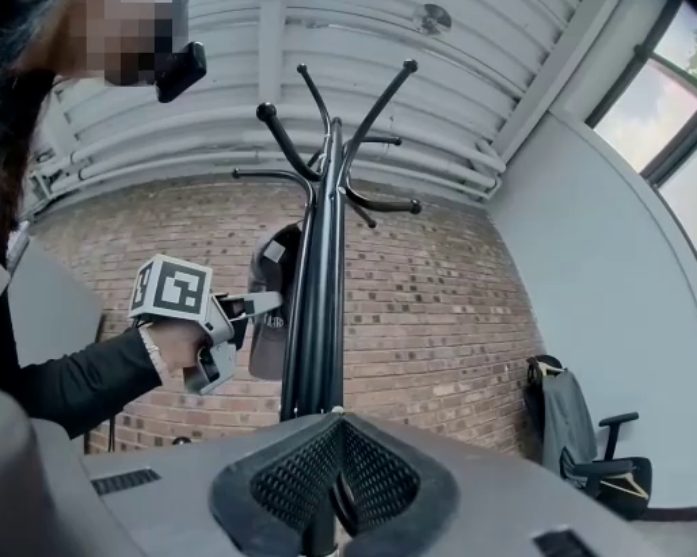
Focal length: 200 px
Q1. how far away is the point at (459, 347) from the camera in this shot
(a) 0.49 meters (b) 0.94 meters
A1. b

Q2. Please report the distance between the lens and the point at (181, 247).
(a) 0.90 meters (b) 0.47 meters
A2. a

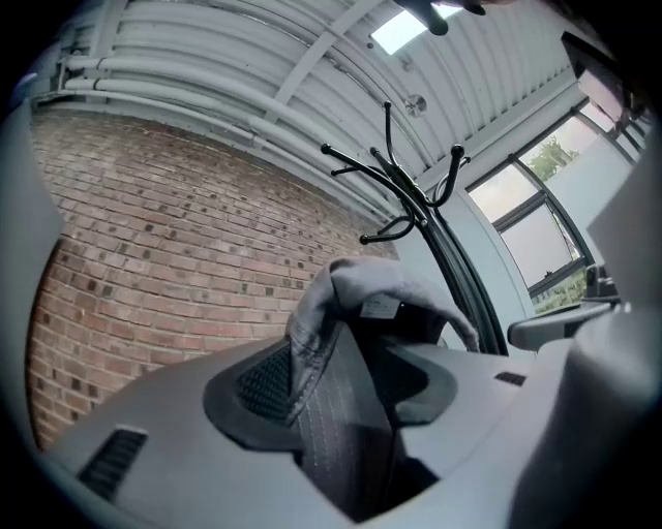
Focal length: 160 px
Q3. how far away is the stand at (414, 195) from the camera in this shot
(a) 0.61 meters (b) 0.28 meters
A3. b

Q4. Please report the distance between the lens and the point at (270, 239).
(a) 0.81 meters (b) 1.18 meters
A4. a

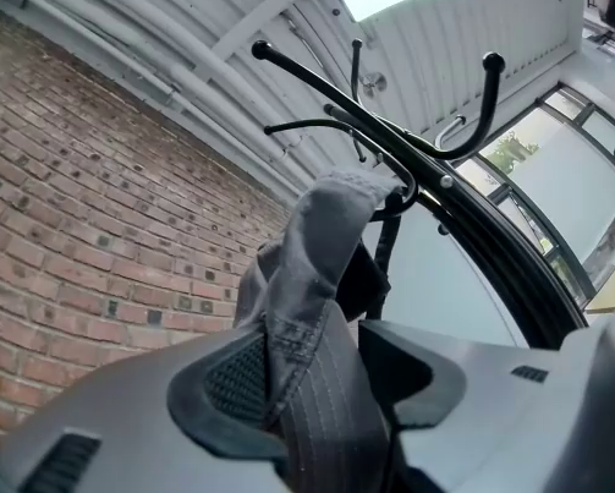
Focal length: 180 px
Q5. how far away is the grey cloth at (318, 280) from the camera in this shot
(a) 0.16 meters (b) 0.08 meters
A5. b

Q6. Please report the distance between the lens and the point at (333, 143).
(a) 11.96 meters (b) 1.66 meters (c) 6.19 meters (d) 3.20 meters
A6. b

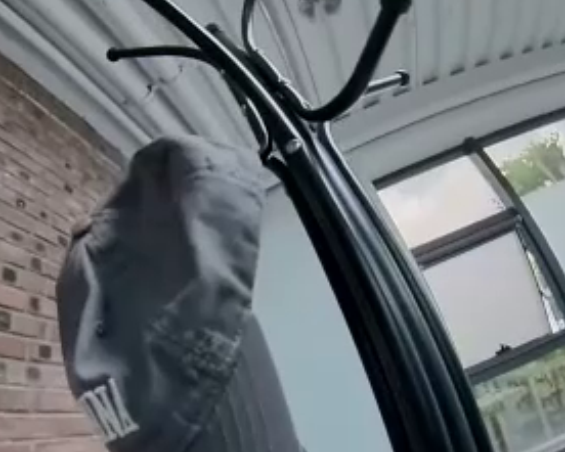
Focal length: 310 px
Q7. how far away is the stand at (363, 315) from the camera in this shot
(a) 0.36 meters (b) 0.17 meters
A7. b

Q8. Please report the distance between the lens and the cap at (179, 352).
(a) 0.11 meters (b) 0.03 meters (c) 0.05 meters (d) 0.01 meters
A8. a

